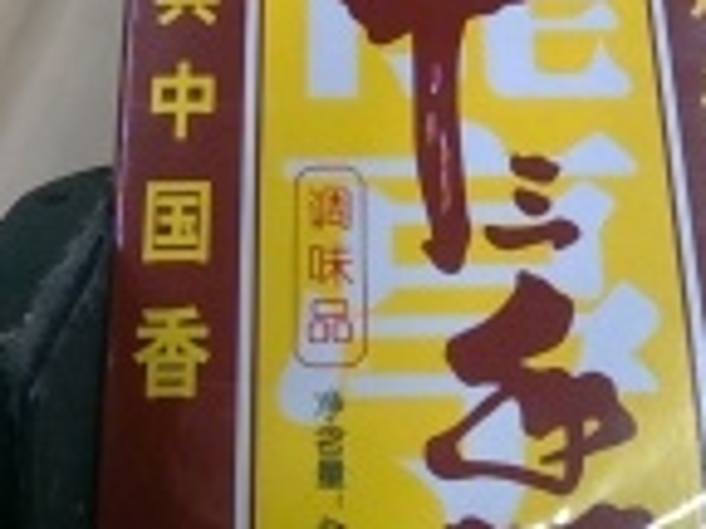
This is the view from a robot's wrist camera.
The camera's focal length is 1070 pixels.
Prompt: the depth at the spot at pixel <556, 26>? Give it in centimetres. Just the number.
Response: 8.7

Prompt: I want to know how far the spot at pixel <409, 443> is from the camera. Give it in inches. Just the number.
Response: 3.0

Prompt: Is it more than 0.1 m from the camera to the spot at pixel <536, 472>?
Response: Nope.

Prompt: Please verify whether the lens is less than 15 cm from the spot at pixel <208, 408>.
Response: Yep.

